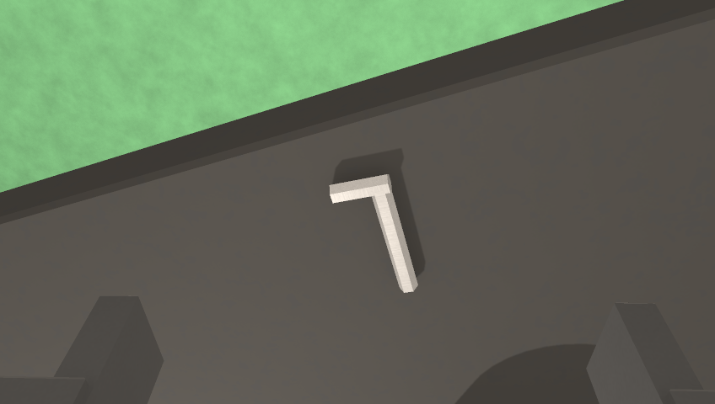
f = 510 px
> How much distance lies between the surface at (431, 151) and the hex key located at (386, 221), point to point?
Around 26 mm.
> Compute the depth of the hex key located at (386, 221) in camera coordinates.
Close to 160 mm.
> What depth would a depth sensor at the camera report for the surface at (230, 74)?
Approximately 1140 mm.
> How much farther from the viewer is the surface at (326, 336) than the surface at (431, 151)?
The surface at (326, 336) sits 49 mm further back.
> how far the surface at (24, 188) from the surface at (368, 310)
approx 145 mm
> Is the surface at (403, 60) more distant from the camera than 690 mm? (yes/no)
yes
